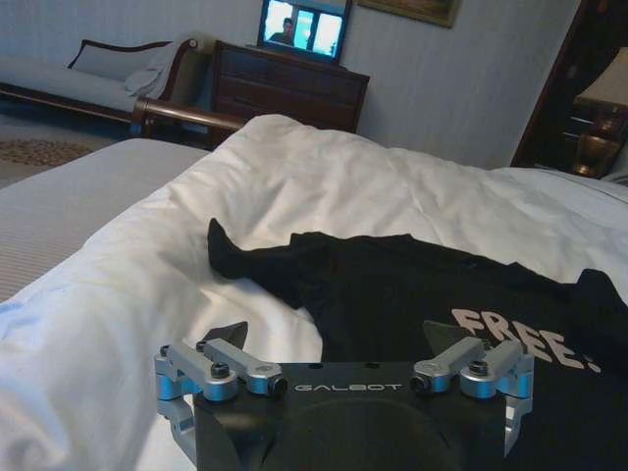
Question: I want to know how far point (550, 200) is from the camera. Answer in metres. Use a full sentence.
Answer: The camera depth at point (550, 200) is 1.22m.

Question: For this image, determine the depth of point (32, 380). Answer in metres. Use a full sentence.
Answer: The range from the camera to point (32, 380) is 0.22m.

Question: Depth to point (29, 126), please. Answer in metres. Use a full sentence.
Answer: The distance from the camera to point (29, 126) comes out to 2.81m.

